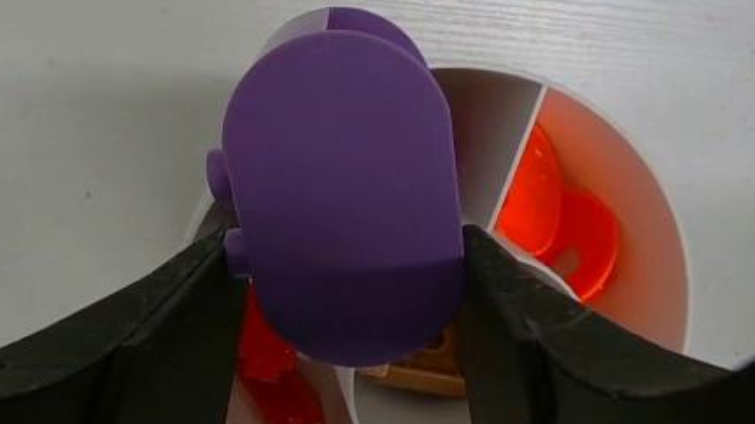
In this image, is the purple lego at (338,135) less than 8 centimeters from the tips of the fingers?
yes

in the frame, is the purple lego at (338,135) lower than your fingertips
no

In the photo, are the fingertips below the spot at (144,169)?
yes

